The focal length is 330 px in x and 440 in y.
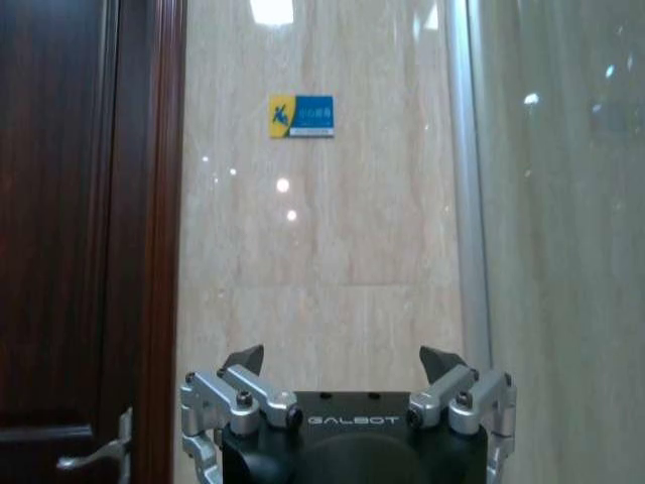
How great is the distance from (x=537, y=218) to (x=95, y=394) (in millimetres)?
857

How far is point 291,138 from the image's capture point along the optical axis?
597mm

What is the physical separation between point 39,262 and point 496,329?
865 millimetres

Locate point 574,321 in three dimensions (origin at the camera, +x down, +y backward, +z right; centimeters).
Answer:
(10.0, -58.0, 44.8)

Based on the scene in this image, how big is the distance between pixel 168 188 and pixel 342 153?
0.306 m

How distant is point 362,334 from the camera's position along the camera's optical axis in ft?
1.827

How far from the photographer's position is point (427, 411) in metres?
0.126

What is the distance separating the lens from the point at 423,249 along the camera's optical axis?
1.899ft

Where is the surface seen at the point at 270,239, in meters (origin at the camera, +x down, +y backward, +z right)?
(-0.010, -0.573, -0.096)

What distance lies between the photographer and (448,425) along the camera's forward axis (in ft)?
0.425

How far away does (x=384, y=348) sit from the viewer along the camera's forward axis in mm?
555

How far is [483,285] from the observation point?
53.7 centimetres

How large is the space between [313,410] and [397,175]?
0.500 meters

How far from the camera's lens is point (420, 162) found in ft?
1.967

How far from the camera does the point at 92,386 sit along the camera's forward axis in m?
0.619

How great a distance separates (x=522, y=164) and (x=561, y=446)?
0.366 metres

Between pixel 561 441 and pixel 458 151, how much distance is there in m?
0.407

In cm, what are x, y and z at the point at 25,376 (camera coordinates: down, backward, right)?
(18.6, -61.8, -57.2)
